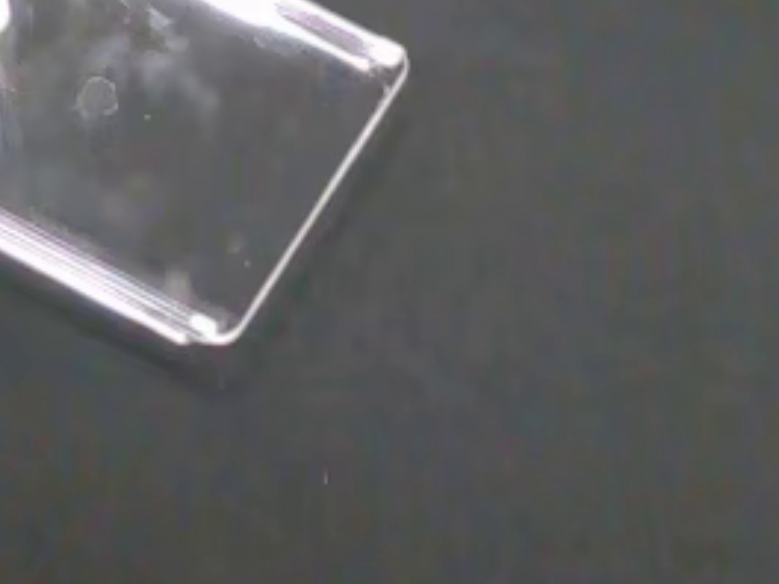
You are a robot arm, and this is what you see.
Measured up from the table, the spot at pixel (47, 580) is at 0.0cm.
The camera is 37.8cm above the table.
